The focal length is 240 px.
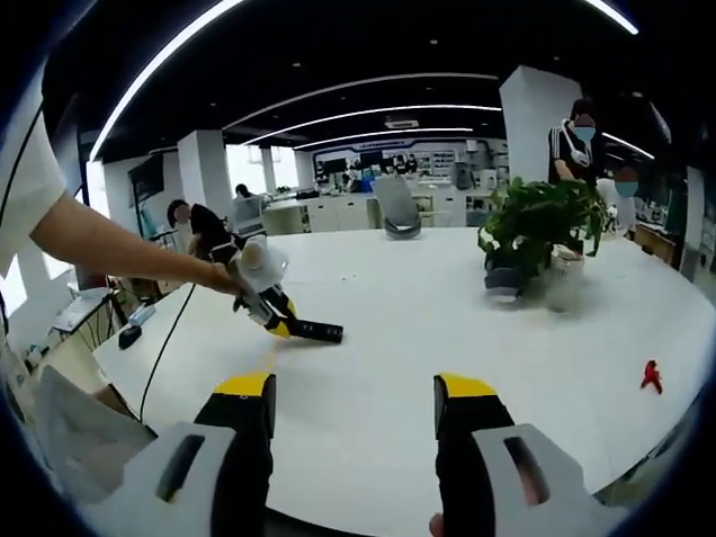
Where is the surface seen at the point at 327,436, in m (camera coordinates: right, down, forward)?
(-0.040, 0.220, 0.253)

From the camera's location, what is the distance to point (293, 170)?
4.19 m

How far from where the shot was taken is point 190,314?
574mm

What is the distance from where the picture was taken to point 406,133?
3768mm

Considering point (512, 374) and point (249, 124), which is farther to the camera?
point (249, 124)

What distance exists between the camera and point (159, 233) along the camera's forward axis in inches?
58.31

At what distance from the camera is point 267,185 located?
4080mm

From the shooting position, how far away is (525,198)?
18.09 inches

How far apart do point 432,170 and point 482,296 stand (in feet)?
12.49

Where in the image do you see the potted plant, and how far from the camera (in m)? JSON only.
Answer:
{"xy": [537, 235], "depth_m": 0.427}

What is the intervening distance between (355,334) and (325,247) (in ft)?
1.97

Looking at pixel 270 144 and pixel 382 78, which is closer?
pixel 382 78

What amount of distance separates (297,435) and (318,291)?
41.9 cm

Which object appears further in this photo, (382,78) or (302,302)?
(382,78)

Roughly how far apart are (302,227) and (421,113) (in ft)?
9.40

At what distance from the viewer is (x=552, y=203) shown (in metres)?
0.39

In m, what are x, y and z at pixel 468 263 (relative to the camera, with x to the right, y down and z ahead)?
(0.344, -0.014, 0.683)

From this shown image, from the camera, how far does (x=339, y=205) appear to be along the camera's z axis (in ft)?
8.12
